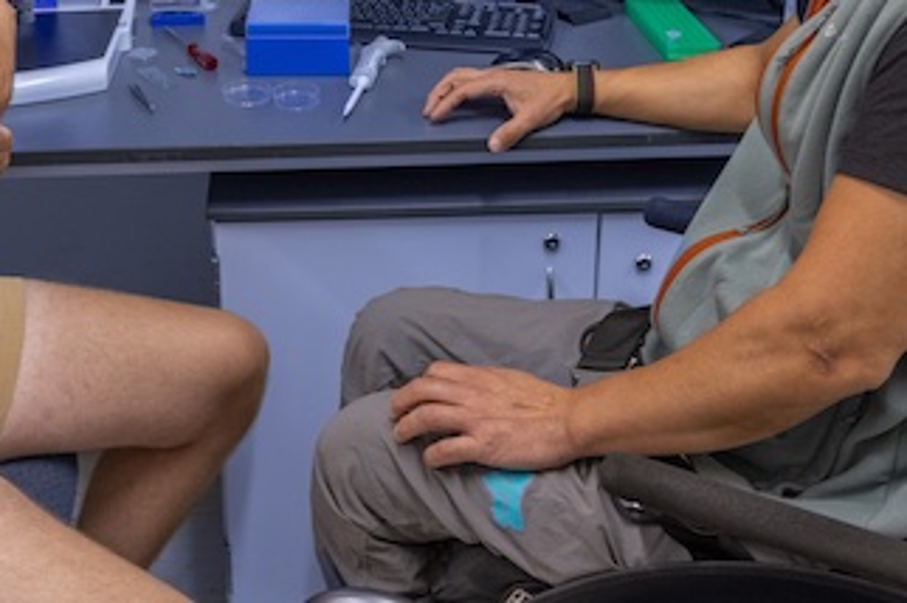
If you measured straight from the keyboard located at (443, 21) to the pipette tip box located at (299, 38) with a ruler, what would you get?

21 centimeters

